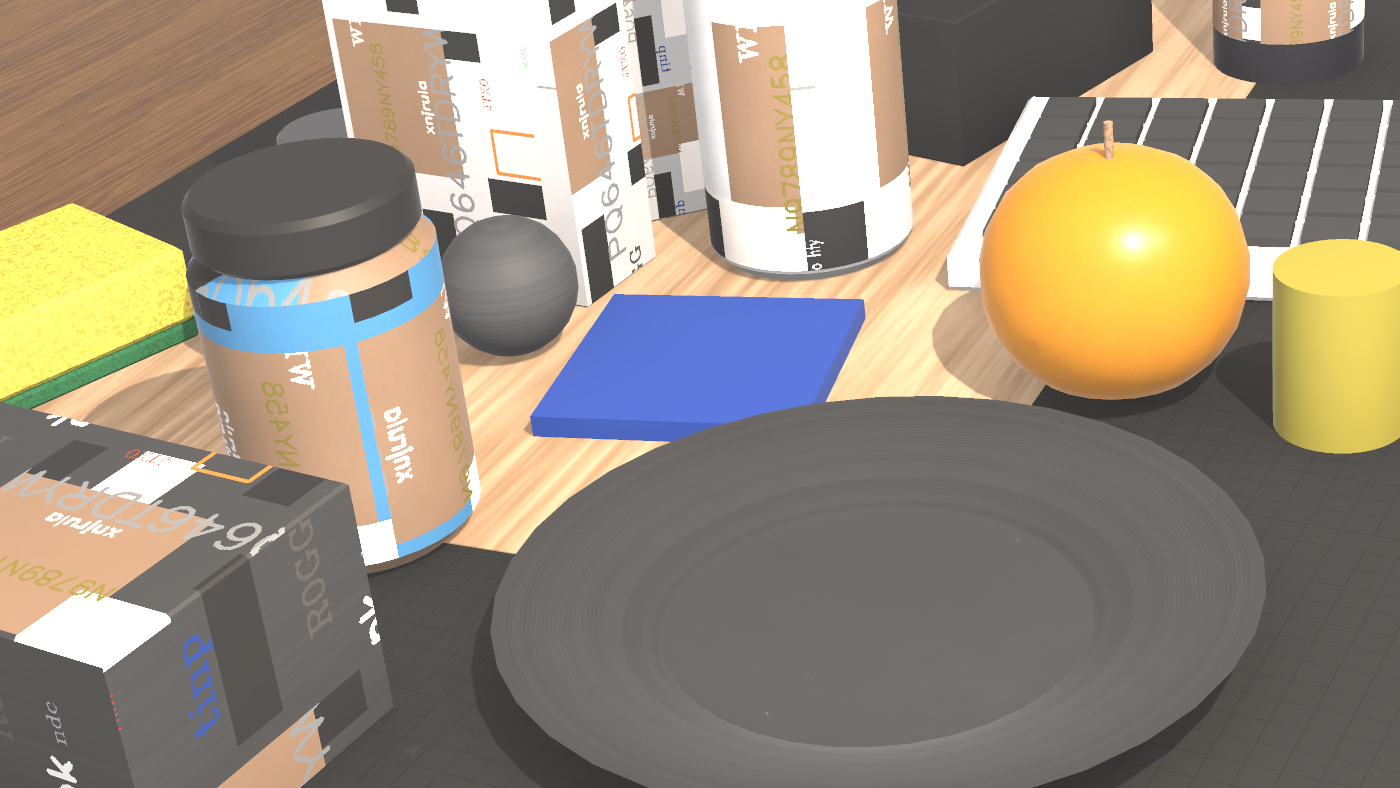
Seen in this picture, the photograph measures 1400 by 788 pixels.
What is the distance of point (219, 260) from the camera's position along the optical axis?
60.2 cm

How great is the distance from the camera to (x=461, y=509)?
645 millimetres

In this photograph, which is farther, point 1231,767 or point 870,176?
point 870,176

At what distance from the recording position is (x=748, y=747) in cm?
53.9

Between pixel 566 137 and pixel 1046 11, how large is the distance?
0.203 metres

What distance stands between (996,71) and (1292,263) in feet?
0.722

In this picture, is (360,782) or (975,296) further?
(975,296)

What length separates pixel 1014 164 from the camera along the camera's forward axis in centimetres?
80.0

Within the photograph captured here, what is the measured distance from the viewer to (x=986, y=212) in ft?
2.521

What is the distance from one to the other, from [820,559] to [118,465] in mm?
174

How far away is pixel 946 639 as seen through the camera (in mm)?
577

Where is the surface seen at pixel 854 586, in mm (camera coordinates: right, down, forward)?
(38, 47, 602)

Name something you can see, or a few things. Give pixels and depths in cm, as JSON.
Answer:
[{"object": "cylinder", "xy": [1337, 345], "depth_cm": 62.7}, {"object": "jar", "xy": [335, 334], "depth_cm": 60.3}]

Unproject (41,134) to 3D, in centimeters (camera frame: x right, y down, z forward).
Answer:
(-82.4, -32.5, 305.9)

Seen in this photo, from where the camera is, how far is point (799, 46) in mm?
732

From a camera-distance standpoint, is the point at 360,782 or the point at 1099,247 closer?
the point at 360,782

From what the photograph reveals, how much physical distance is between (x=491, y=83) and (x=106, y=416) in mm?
155

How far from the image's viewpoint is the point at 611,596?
59.9 cm
